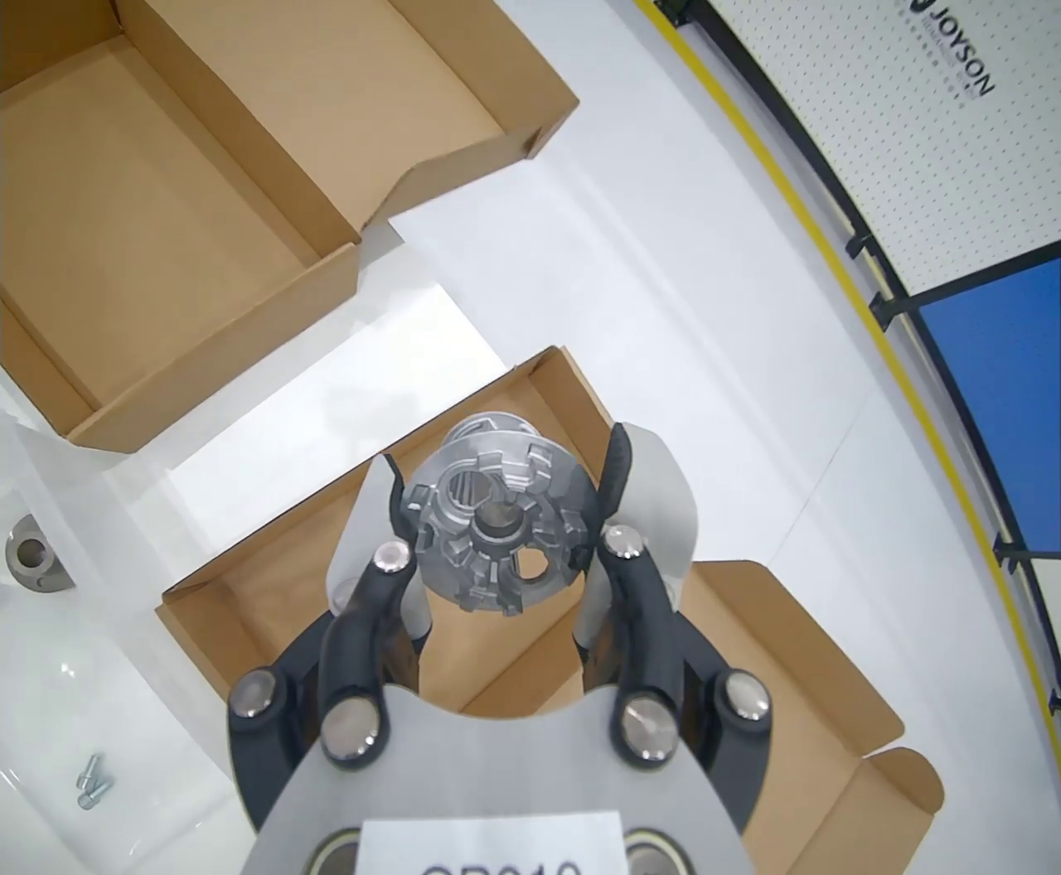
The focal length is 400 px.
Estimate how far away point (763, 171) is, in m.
1.363
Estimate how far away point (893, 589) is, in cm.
128.0
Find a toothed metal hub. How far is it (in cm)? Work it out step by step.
Pixel: (502, 505)
Endpoints: (443, 597), (554, 441)
Apparent span = √((554 - 443)² + (597 - 441)²) = 191 px
Real span ≈ 5.4 cm
Depth = focal length × real span / apparent span = 400 × 5.4 / 191 = 11.3 cm
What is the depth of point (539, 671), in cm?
30.6
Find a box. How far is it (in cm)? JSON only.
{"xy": [201, 165], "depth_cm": 29.9}
